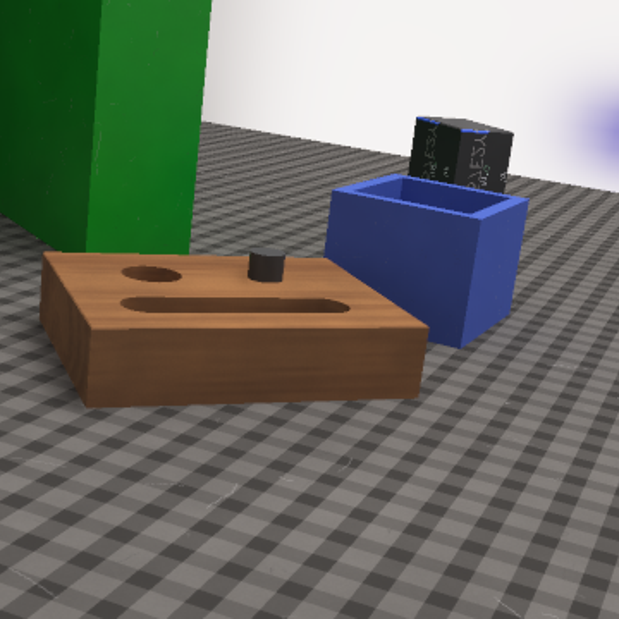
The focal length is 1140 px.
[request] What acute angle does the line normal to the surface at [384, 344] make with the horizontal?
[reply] About 0 deg
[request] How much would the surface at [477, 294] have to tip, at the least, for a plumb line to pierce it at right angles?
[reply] About 89 deg
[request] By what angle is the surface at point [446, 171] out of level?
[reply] About 89 deg
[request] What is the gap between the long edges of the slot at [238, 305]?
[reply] About 20 mm
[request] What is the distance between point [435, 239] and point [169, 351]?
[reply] About 160 mm
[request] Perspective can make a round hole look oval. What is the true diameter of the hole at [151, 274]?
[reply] About 25 mm
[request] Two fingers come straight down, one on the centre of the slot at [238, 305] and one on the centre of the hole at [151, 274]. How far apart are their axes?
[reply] About 49 mm
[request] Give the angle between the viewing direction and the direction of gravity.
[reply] About 74 deg
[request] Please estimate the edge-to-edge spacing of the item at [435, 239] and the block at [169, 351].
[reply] About 7 mm
